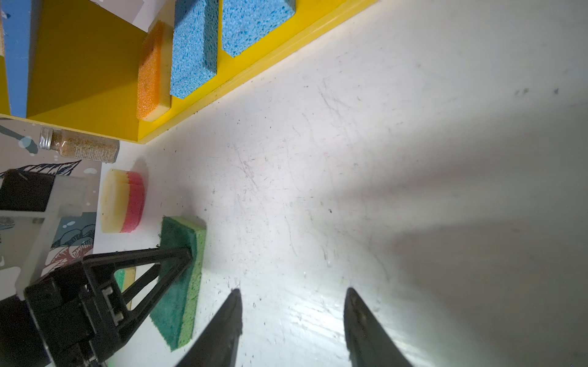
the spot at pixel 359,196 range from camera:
12.6 centimeters.
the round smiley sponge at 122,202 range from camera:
32.6 centimeters.
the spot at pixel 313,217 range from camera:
14.4 centimeters.
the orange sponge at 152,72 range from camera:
27.8 centimeters.
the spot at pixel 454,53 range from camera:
10.2 centimeters.
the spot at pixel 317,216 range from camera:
14.2 centimeters.
